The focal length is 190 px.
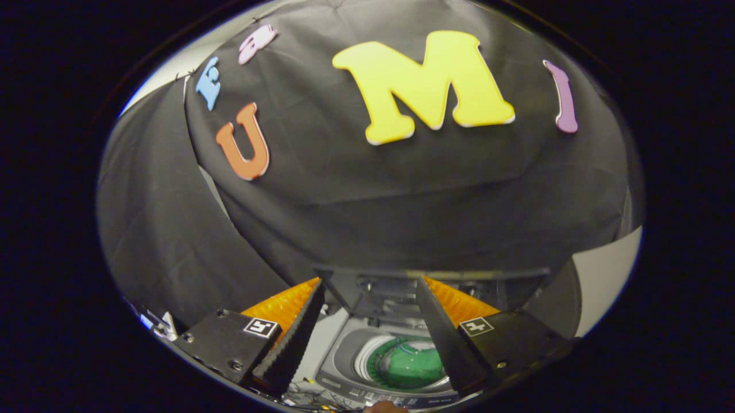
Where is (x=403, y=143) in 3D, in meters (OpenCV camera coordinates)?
(0.075, -0.184, 0.418)

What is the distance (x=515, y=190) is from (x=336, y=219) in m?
0.59

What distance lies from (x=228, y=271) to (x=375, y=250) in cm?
76.0

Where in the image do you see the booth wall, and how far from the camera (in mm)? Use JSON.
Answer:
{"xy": [402, 195], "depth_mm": 512}

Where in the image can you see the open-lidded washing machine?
(344, 358)

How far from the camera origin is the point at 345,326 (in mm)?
373

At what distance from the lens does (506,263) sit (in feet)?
1.79

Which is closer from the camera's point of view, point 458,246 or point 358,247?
point 458,246

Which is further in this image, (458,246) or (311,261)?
(311,261)

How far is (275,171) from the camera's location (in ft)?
1.89

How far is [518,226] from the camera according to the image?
1.516 feet

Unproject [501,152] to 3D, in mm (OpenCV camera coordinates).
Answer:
(323, -164, 359)

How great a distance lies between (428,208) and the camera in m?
0.52

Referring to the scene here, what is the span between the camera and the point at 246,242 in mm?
764

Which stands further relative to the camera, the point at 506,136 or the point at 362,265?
the point at 362,265

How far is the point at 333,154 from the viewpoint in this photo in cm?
48.7

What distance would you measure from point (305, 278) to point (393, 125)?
0.99 metres

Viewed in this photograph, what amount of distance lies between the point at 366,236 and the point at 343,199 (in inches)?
6.79

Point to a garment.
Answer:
[414,362]

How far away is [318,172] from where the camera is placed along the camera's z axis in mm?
536
